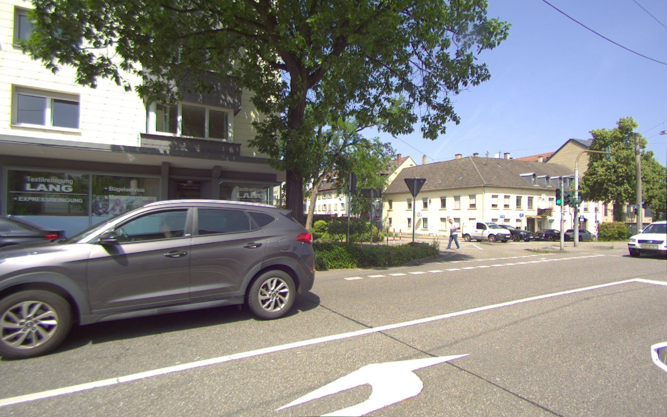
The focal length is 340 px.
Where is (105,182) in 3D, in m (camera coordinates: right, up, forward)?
(-9.40, 1.11, 13.95)

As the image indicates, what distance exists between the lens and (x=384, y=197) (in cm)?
5970

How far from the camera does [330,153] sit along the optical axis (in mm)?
30798

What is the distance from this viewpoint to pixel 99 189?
1371 centimetres

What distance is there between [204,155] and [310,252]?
10135 millimetres

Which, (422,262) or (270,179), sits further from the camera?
(270,179)

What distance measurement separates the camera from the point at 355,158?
96.0ft

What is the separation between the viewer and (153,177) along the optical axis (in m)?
15.3

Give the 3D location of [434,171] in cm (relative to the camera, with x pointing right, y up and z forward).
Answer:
(1497, 586, 5215)

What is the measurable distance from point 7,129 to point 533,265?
1840cm

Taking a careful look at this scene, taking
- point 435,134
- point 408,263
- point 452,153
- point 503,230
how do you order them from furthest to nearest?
1. point 452,153
2. point 503,230
3. point 435,134
4. point 408,263

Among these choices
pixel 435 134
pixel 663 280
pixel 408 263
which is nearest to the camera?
pixel 663 280

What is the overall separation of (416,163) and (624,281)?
171 feet

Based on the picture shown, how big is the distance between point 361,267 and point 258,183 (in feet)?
34.2

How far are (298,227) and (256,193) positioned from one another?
38.4 ft

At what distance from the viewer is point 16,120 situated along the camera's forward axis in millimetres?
12663

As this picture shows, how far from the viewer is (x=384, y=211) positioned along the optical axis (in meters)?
60.0

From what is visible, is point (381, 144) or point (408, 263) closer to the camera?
point (408, 263)

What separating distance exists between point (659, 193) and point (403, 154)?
3588cm

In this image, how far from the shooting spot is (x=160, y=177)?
14497mm

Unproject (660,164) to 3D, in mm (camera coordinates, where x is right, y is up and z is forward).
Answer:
(36433, 5041, 38357)

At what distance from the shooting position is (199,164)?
15067 millimetres
